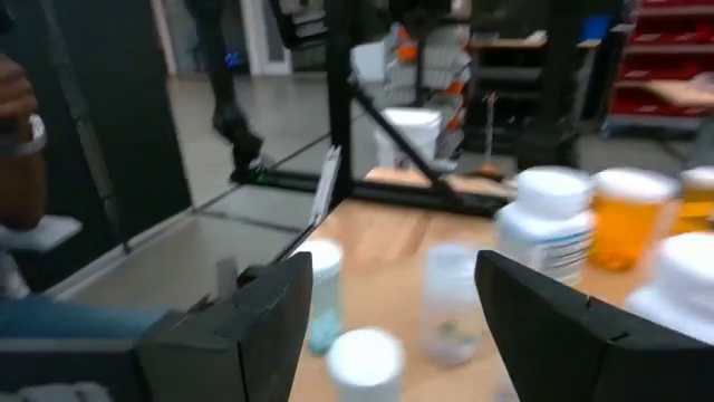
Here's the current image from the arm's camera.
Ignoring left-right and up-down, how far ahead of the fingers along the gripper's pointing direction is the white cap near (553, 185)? Around 0.099 meters to go.
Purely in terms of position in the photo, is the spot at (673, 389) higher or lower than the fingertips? The spot at (673, 389) is lower in the photo.
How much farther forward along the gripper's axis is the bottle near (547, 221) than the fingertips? Around 0.091 meters to go.
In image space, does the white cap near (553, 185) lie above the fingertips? Yes.
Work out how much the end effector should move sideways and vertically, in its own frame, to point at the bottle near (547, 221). Move 0.097 meters to the right and 0.026 meters down.
